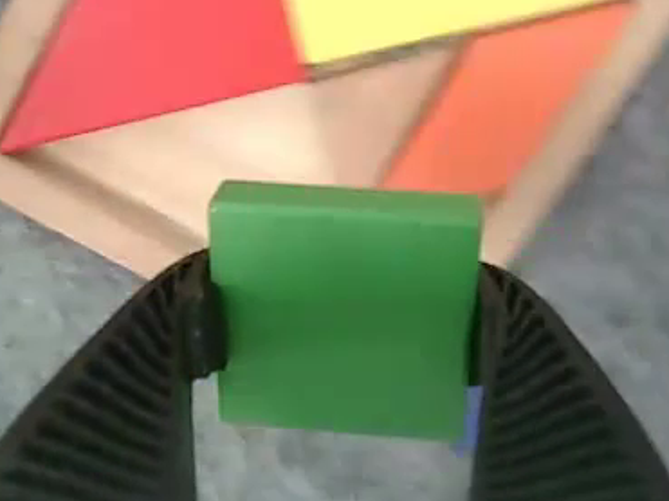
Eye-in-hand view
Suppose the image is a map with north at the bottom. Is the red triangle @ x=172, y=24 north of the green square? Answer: no
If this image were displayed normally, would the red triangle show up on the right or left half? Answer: left
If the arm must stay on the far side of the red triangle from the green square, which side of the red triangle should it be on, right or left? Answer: left
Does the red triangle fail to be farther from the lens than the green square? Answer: no
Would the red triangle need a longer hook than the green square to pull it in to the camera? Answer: yes
